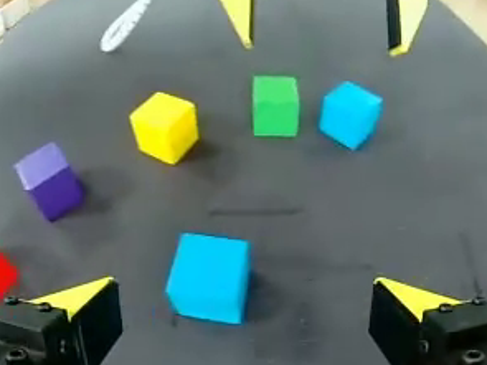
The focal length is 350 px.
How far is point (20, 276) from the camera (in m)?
0.158
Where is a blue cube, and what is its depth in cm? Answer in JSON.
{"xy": [352, 108], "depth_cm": 22.0}
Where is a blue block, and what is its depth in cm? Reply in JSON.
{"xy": [212, 265], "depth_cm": 14.2}
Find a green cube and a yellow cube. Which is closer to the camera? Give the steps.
Green cube: pixel (274, 94), depth ≈ 22.8 cm
Yellow cube: pixel (165, 119), depth ≈ 20.7 cm
Compare the depths: 20.7 < 22.8
Answer: yellow cube
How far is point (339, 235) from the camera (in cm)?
18.6
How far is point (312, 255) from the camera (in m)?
0.177
